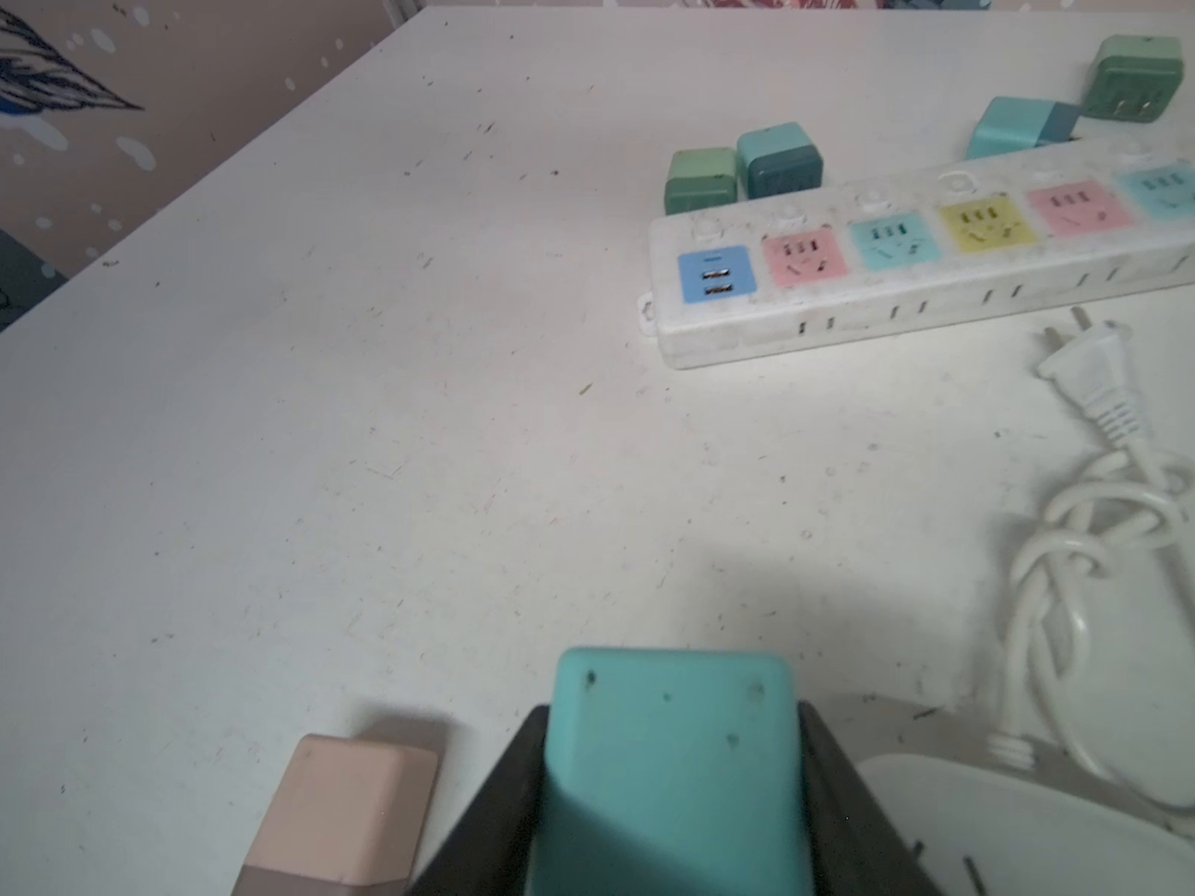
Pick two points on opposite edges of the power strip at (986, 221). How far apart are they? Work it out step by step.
True span ≈ 8.0 cm
Opposite edges: (976, 160), (1003, 314)
Apparent span = √((1003 - 976)² + (314 - 160)²) = 156 px
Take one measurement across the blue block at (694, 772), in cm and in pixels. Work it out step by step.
True span ≈ 3.8 cm
Opposite edges: (546, 772), (801, 772)
Apparent span = 801 - 546 = 255 px
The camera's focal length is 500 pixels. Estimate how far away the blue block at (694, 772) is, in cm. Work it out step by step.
Distance = focal length × true span / apparent span = 500 × 3.8 / 255 = 7.5 cm
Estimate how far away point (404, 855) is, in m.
0.16
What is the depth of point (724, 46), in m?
0.43
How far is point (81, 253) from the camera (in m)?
0.43
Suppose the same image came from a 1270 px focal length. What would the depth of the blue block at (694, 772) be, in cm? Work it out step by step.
Distance = focal length × true span / apparent span = 1270 × 3.8 / 255 = 18.9 cm
